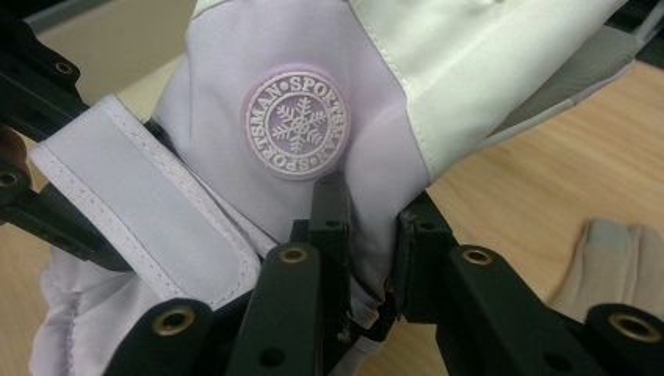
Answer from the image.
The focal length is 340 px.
- Camera-to-point at column 411, row 152 range?
Options: 0.09 m | 0.05 m
- 0.09 m
- Quick one: the point at column 422, row 235 or the point at column 36, row 271, which is farther out from the camera?
Options: the point at column 422, row 235 | the point at column 36, row 271
- the point at column 36, row 271
- Is the point at column 498, row 152 nearer the camera than the point at column 426, row 119 is?
Options: Yes | No
- No
- Is the point at column 619, row 221 out past 0.34 m from the camera?
Options: Yes | No
- No
